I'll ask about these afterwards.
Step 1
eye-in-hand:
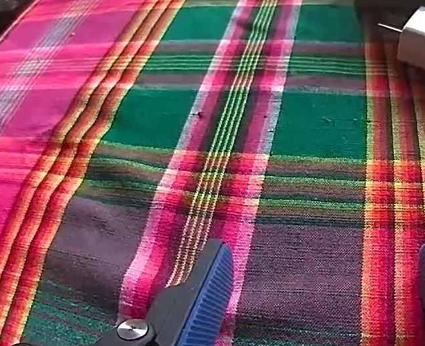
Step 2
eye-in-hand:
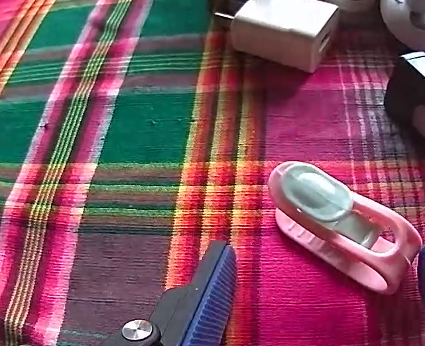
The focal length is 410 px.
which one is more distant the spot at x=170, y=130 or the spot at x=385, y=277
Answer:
spot at x=170, y=130
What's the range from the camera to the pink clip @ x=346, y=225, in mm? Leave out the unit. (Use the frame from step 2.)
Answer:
111
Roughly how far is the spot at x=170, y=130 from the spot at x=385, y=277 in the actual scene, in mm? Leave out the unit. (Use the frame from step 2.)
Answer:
100
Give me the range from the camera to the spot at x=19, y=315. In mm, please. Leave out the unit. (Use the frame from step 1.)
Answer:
134
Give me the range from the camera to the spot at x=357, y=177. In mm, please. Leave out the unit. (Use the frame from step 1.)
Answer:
140
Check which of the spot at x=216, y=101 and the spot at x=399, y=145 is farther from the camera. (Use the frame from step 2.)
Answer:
spot at x=216, y=101
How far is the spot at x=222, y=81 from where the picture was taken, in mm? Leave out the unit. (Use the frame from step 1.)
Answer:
188
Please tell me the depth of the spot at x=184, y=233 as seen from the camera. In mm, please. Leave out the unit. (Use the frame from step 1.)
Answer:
142
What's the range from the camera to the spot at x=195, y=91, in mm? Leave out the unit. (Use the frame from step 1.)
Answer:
187
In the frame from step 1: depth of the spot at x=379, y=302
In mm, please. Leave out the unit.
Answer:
110
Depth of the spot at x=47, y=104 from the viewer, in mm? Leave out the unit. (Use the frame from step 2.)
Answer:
187
